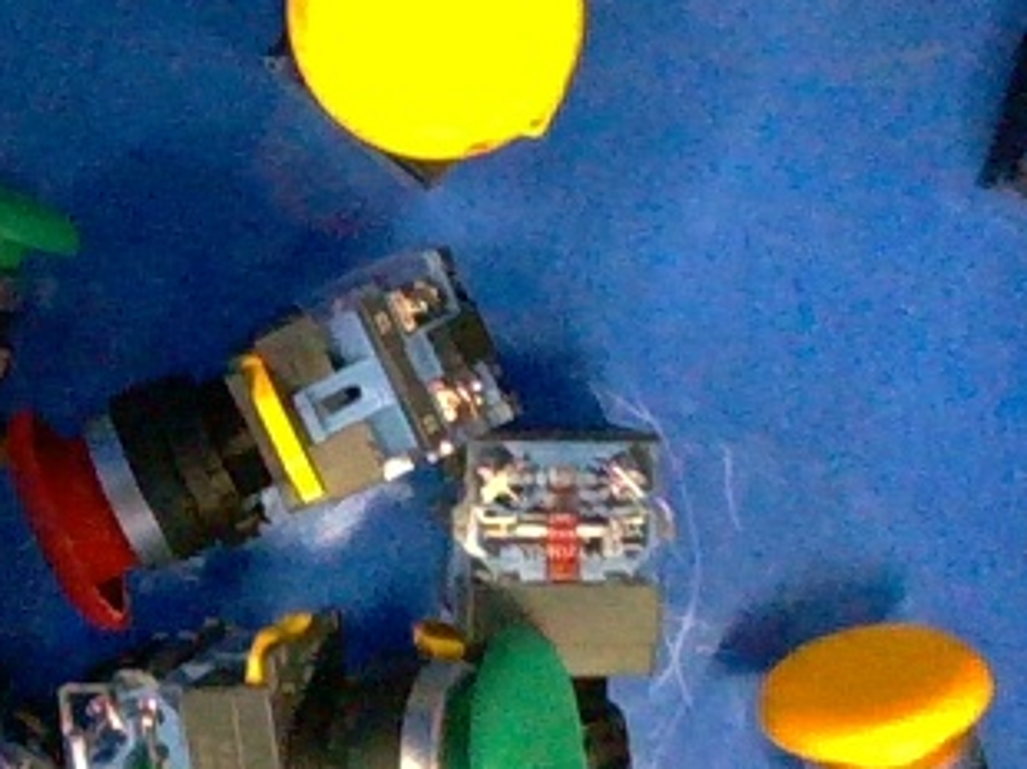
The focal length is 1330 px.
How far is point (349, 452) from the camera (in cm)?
19.6
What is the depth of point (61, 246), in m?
0.202
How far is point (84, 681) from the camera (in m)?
0.200
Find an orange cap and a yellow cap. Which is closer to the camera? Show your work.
Orange cap: pixel (876, 701), depth ≈ 20.5 cm
Yellow cap: pixel (438, 11), depth ≈ 15.6 cm
Compare the depths: 15.6 < 20.5
Closer to the camera: yellow cap
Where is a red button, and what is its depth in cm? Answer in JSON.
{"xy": [67, 518], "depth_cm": 19.0}
